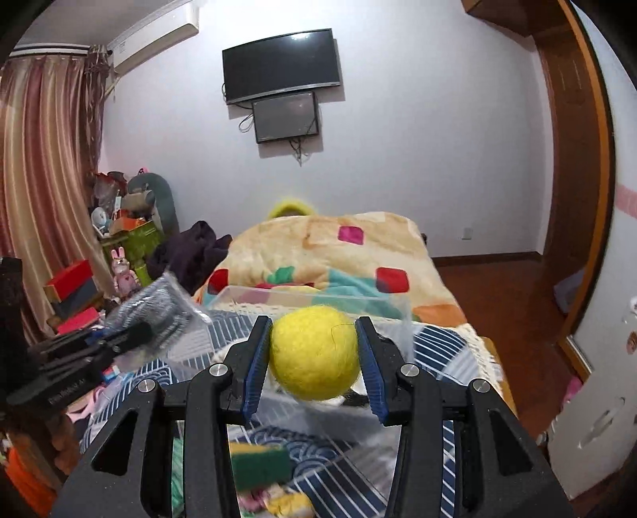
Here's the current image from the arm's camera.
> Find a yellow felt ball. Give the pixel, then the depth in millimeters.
(315, 353), 98 millimeters
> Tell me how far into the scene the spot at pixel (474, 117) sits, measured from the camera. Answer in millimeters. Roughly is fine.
approx. 1156 millimeters
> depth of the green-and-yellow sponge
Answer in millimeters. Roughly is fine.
approx. 140 millimeters
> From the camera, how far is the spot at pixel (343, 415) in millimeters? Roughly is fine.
approx. 160 millimeters
